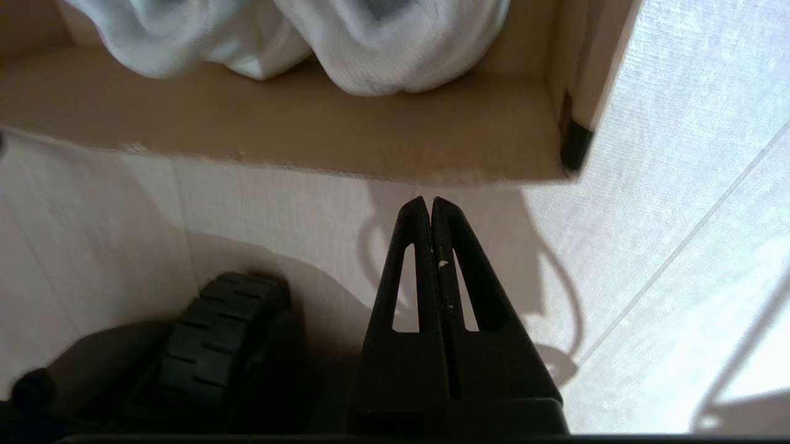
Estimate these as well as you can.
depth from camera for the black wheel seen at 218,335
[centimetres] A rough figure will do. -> Roughly 30 cm
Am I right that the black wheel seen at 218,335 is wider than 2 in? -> Yes
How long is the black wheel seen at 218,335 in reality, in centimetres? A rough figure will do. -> Roughly 11 cm
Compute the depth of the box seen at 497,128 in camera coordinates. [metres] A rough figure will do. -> Roughly 0.16 m
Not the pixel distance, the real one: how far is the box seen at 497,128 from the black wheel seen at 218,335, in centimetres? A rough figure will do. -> Roughly 26 cm
